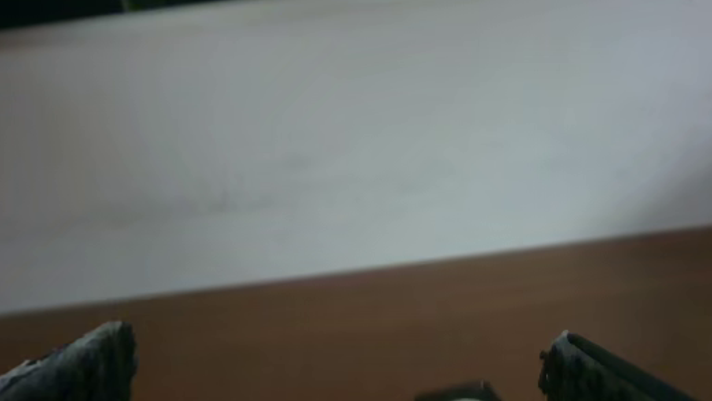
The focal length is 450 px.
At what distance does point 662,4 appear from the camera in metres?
0.565

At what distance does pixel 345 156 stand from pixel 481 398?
1.118 feet

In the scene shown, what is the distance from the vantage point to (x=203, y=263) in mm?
641

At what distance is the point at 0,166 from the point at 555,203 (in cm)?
76.7

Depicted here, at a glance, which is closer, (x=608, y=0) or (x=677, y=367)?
(x=677, y=367)

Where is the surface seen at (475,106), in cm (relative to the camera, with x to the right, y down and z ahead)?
(15.9, -12.6, 59.2)

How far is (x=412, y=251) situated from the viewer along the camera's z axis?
2.136ft

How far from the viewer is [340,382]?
1.424 feet

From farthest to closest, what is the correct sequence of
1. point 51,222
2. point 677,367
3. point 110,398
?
point 51,222
point 677,367
point 110,398

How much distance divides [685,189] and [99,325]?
84.4 cm

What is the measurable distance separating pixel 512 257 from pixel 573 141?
0.182 metres

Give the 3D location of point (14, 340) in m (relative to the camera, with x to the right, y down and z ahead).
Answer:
(-0.454, 0.186, 0.579)

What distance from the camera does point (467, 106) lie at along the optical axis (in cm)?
59.2

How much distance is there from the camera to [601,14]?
1.852 ft

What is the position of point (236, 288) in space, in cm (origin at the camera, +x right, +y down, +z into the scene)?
(-17.6, 12.9, 65.1)

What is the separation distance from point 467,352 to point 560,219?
294 millimetres

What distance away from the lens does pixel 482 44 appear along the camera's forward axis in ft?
1.866

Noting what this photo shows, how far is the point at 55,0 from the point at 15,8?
0.178 ft

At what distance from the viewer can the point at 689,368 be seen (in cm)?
39.8

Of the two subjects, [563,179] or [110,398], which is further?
[563,179]

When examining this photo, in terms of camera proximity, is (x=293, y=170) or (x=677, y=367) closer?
(x=677, y=367)

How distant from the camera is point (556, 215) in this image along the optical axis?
64.5cm

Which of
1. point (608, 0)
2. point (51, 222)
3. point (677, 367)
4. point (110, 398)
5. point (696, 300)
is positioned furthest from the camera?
point (51, 222)
